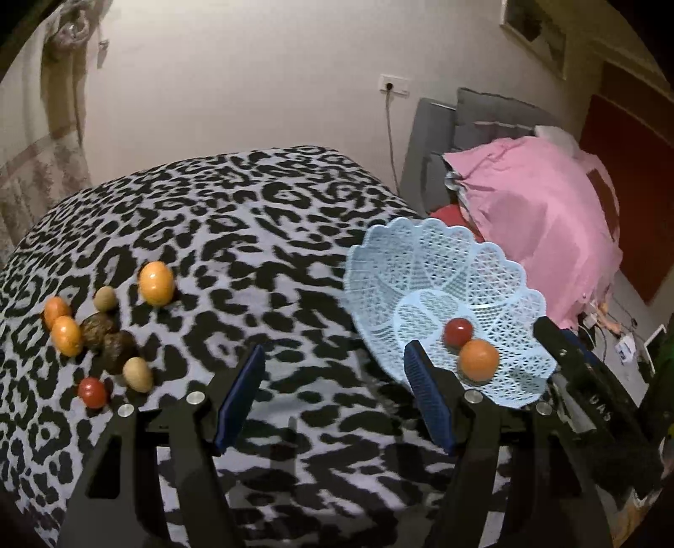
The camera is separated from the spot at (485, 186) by 100.1 cm.
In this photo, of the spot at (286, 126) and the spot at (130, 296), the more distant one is the spot at (286, 126).
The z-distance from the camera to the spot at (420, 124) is 116.8 cm.
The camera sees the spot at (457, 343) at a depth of 21.1 cm.
